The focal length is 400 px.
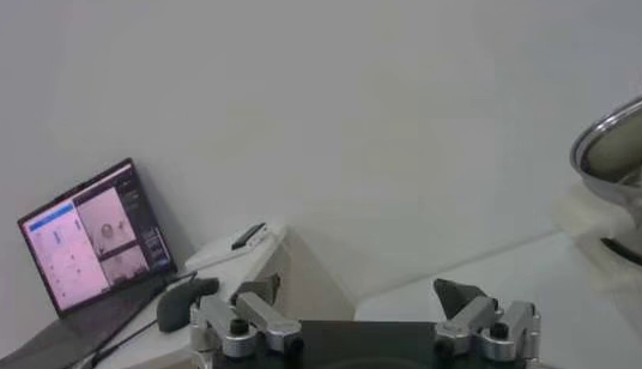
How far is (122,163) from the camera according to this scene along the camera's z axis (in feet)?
2.66

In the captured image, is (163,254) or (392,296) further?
(163,254)

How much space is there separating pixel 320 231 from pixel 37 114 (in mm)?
635

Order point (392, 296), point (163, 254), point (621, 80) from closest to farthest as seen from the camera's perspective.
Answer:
point (621, 80) → point (392, 296) → point (163, 254)

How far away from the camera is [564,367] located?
0.43 m

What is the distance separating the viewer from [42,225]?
90.7 centimetres

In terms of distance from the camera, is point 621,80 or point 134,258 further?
point 134,258

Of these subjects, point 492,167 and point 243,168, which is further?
point 243,168

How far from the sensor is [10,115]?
0.86 metres

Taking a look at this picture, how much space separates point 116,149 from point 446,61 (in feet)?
2.16

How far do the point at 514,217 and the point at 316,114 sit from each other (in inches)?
15.31

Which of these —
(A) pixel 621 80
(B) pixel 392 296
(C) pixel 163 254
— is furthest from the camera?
(C) pixel 163 254

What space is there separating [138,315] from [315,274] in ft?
1.05

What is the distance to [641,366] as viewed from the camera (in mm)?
382

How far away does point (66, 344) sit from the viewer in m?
0.70

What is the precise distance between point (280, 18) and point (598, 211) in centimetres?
55.0

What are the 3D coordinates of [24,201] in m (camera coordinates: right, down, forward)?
(-0.671, 0.039, 0.923)

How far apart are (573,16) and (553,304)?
1.361ft

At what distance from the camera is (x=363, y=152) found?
697 mm

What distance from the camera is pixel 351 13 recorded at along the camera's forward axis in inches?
24.91

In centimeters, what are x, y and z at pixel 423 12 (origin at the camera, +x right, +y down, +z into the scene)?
(16.0, -26.7, 60.4)

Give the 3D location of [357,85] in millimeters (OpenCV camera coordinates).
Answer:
(62, -166, 664)

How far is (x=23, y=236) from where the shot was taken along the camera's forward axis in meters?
0.94
